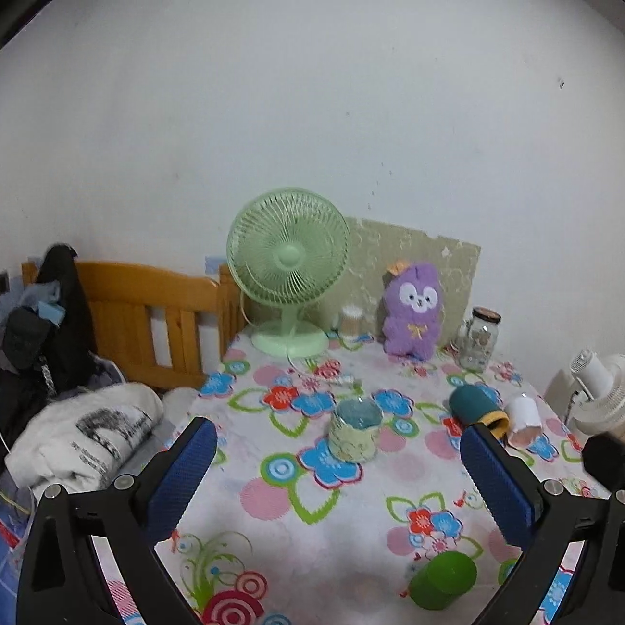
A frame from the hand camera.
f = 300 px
(1) Please compare the pale green patterned cup near (356, 430) and the dark teal cup near (475, 406) and say which is nearer to the camera.
Solution: Going with the pale green patterned cup.
(2) Please compare the white cup near (523, 418) and the small container and say which is nearer to the camera.
Solution: Going with the white cup.
(3) Please compare the green fan and the purple plush toy and say which is nearer to the camera.
Solution: Going with the green fan.
(4) how far between the pale green patterned cup near (356, 430) and the white cup near (523, 418)
A rough figure will do.
Solution: Around 11 in, point to point.
(5) distance from camera to the floral cloth? A rough figure will do.
Solution: Depth: 10 in.
(6) Estimate the true distance between the green fan near (288, 268) and the floral cloth near (285, 518). A rough figure will do.
Solution: 14 in
